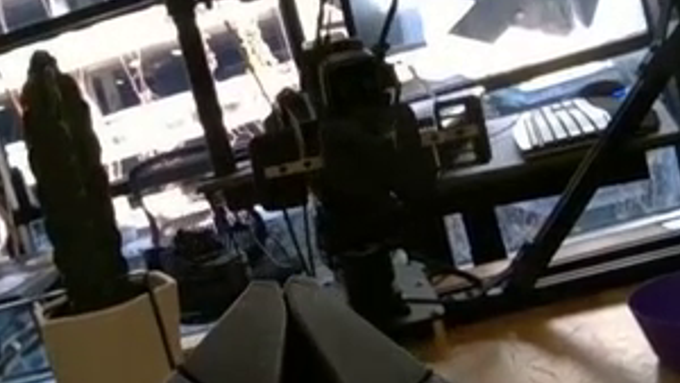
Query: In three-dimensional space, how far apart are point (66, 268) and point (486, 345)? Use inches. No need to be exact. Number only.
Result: 16
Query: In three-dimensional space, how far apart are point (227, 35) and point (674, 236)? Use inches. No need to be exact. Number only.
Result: 92
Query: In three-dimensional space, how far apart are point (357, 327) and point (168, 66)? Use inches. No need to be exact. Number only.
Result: 131
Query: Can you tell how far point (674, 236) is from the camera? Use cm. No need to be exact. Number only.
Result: 82
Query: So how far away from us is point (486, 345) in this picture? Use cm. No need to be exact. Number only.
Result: 72
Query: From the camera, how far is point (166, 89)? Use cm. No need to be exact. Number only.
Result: 328
